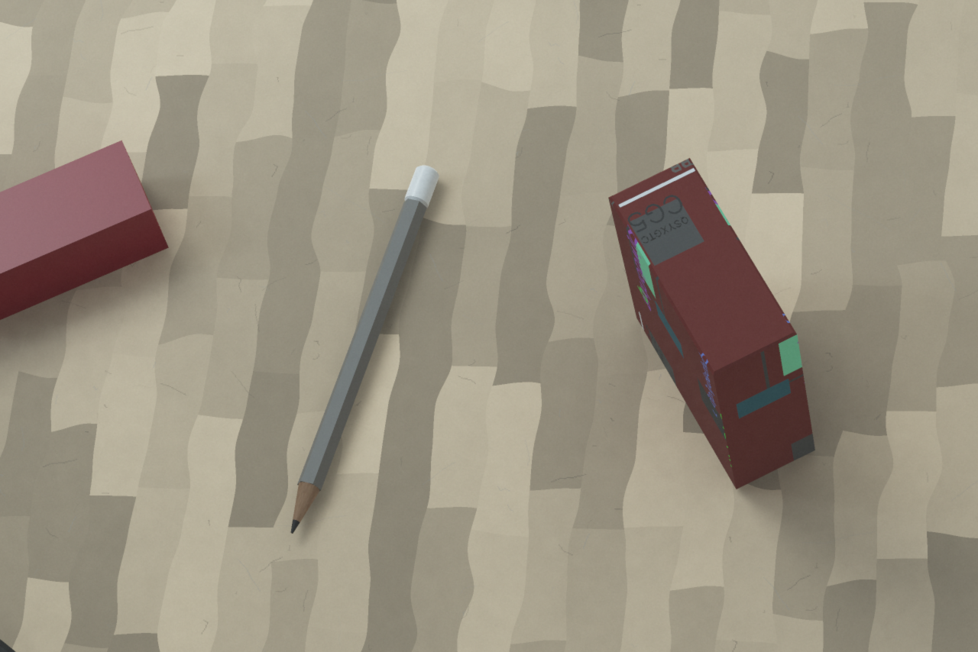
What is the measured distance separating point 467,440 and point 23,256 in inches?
6.43

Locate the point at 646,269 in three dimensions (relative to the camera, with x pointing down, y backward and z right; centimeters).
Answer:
(-1.7, -111.5, 4.9)

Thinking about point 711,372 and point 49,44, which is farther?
point 49,44

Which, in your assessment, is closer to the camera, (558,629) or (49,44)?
(558,629)

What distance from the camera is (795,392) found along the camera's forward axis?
3.661ft

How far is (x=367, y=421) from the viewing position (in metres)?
1.185

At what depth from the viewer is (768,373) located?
1098mm

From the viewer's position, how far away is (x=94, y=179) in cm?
121.5

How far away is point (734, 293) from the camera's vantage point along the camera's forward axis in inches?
43.13

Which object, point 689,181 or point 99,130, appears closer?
point 689,181

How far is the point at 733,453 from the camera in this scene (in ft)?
3.711

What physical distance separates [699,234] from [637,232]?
19mm

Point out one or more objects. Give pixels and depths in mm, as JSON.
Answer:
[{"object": "box", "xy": [714, 323], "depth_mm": 1092}]

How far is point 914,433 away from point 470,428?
14.5 centimetres

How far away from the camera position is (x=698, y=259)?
1103 millimetres

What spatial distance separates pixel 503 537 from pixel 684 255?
4.63 inches

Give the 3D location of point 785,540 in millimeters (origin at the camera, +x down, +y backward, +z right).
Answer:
(68, -1142, 94)

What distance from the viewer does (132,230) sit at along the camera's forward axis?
1.212m
